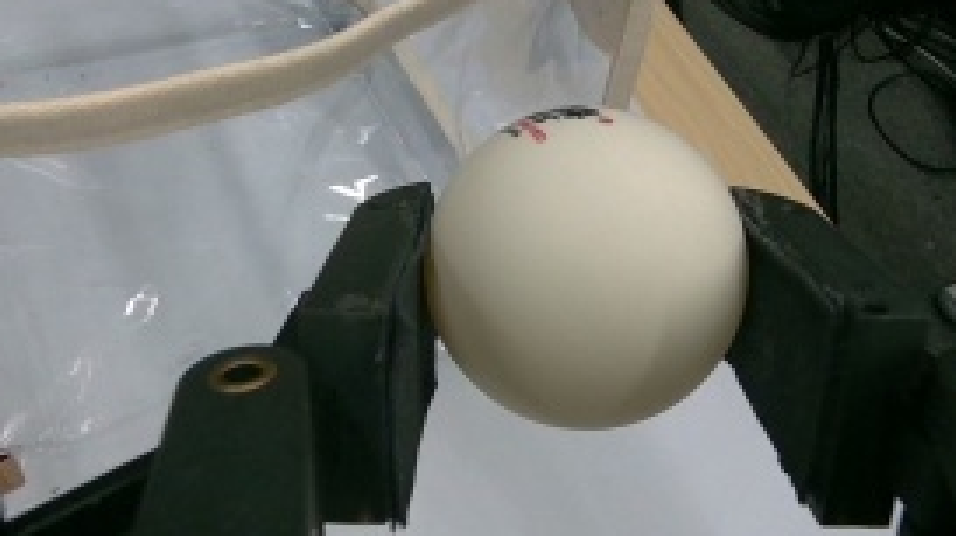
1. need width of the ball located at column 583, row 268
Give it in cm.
In reality, the ball located at column 583, row 268 is 3.6 cm wide.
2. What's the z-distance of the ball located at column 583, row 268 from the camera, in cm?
Relative to the camera, the ball located at column 583, row 268 sits at a depth of 8.1 cm.
